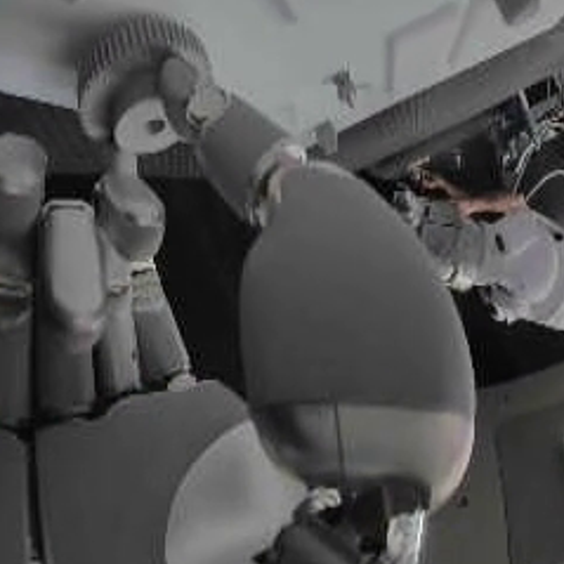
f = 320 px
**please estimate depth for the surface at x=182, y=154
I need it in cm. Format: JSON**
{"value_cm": 25.3}

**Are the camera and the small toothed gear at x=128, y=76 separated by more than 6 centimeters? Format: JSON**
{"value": true}

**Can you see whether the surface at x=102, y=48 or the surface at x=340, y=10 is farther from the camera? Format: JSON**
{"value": "surface at x=340, y=10"}

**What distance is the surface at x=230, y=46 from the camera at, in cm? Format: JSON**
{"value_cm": 13.6}

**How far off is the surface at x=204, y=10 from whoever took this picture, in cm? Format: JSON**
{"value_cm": 10.5}

